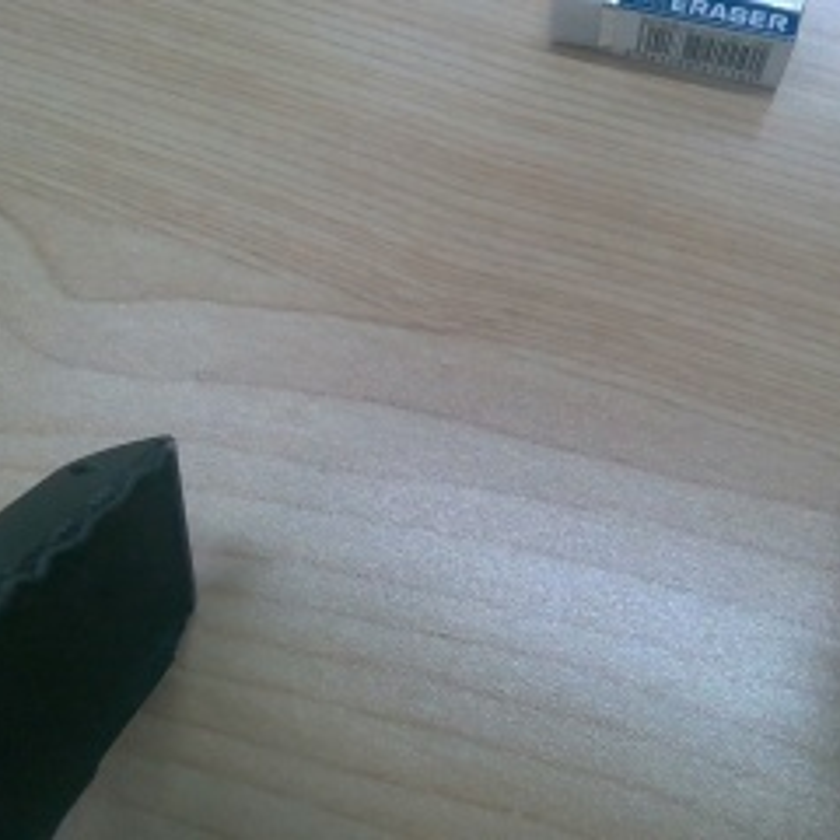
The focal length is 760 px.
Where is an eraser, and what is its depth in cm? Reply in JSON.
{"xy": [722, 40], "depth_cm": 13.1}
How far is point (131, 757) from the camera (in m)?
0.088
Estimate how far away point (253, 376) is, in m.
0.111
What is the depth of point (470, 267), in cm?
11.9
